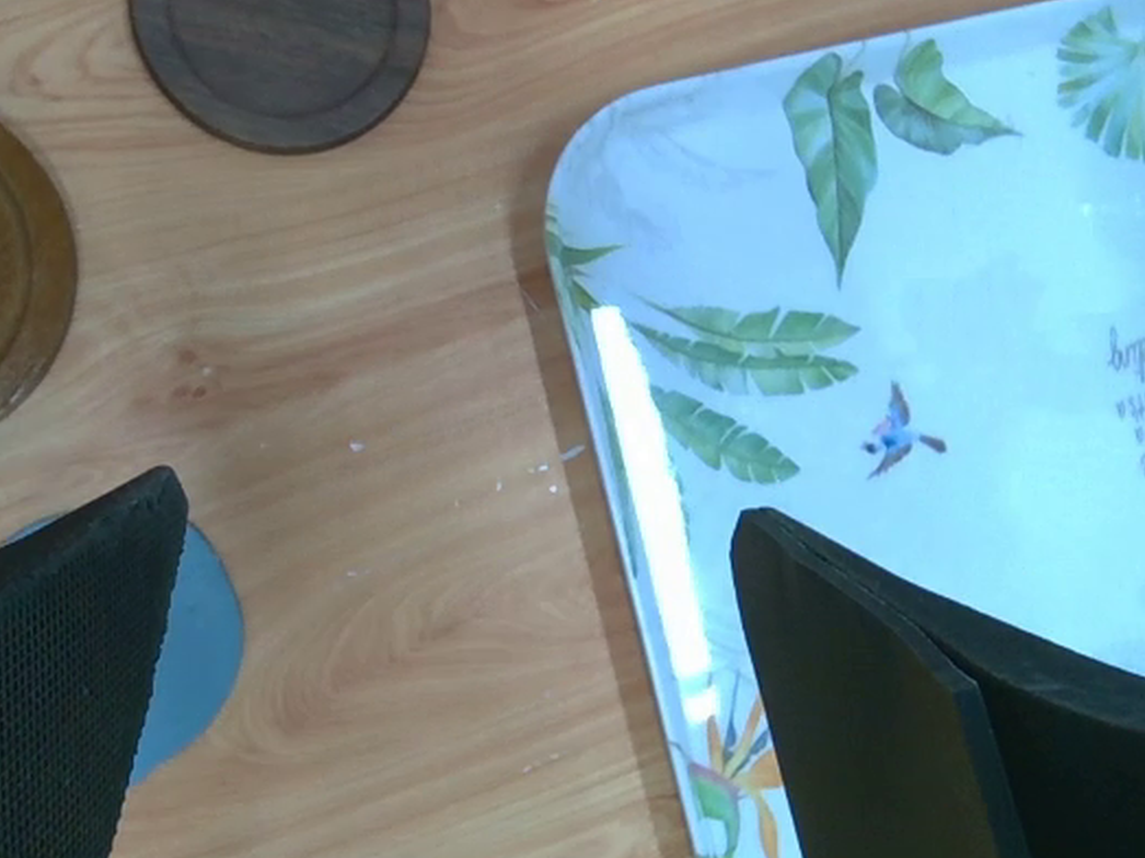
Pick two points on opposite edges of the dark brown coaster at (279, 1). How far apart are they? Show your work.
Real span ≈ 8.8 cm
Opposite edges: (130, 5), (428, 5)
Span in pixels = 428 - 130 = 298 px
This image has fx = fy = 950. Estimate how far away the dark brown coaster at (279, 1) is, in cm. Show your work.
Distance from the camera = focal length · real span / span in pixels = 950 · 8.8 / 298 = 28.1 cm
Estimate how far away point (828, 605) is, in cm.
10.8
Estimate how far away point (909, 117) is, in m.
0.324
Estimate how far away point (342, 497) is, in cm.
29.6
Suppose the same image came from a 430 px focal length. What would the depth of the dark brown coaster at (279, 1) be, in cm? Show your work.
Distance from the camera = focal length · real span / span in pixels = 430 · 8.8 / 298 = 12.7 cm
